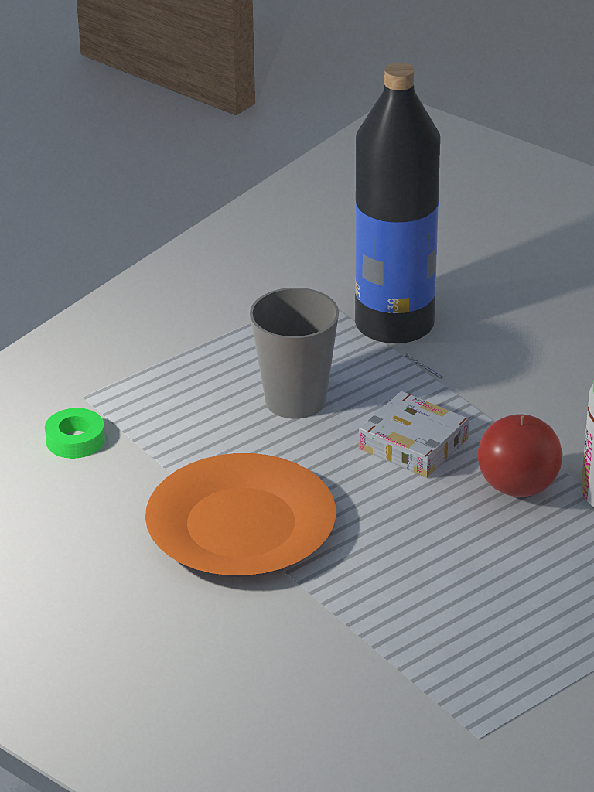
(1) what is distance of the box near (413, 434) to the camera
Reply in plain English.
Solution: 2.17 meters, roughly.
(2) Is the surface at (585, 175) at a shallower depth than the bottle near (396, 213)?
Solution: no
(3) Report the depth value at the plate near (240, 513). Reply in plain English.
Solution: 2.11 meters or so.
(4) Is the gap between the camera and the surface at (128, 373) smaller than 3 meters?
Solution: yes
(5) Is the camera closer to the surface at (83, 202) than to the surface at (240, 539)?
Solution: no
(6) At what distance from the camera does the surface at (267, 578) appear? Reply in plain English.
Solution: 2.04 meters from the camera.
